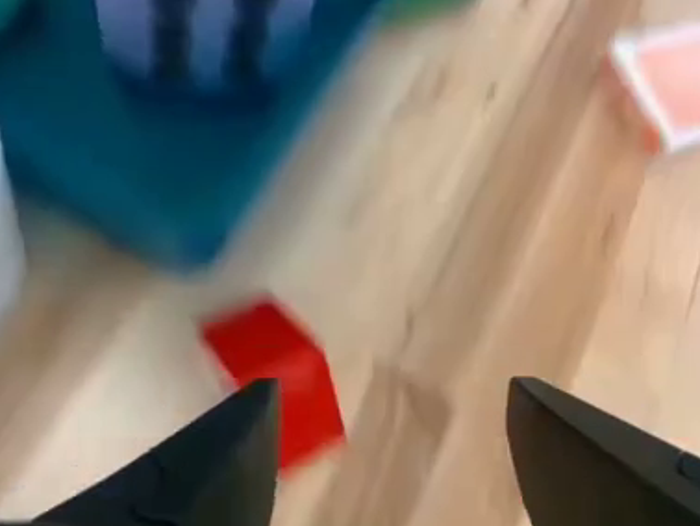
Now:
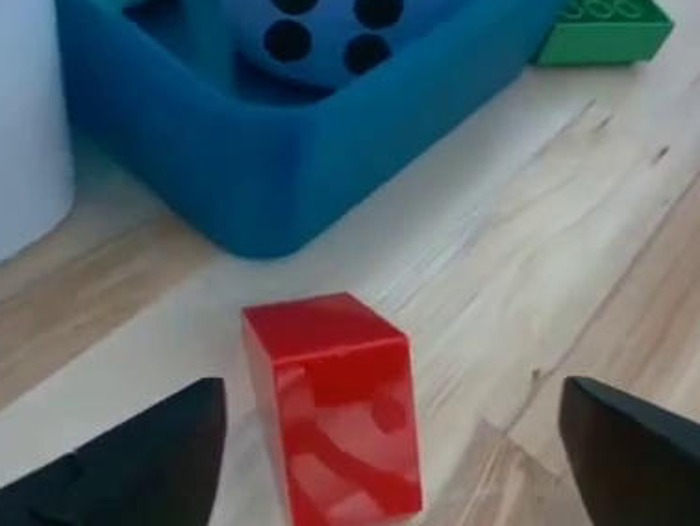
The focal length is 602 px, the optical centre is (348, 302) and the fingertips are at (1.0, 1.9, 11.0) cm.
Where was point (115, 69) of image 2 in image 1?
[61, 184]
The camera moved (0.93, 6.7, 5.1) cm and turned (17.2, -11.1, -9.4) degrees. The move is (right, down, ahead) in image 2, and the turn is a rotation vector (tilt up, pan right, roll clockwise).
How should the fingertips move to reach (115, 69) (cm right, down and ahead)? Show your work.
Match in image 1: (61, 184)
Lens distortion: small
Corrected for the turn = (61, 184) rotated by (-17.2, 11.1, 9.4) degrees = (205, 336)
Parallax in y = 336 - 69 = 267 px
Pixels from centre = 336 - 302 = 34 px
Depth = (focal length · move down - pixels from centre · move ahead) / parallax = (602 · 6.7 - 34 · 5.1) / 267 = (4033.4 - 173.4) / 267 = 3860 / 267 = 14.5 cm
Right of the camera = (x - centre x) · depth / focal length = (115 - 348) · 14.5 / 602 = -5.6 cm
Down from the camera = (y - centre y) · depth / focal length = (69 - 302) · 14.5 / 602 = -5.6 cm
Offset = (right, down, depth) - fingertips = (-5.6, -5.6, 14.5) - (1.0, 1.9, 11.0) = (-6.6, -7.5, 3.5) cm
Would closing now pinch that exact spot? no
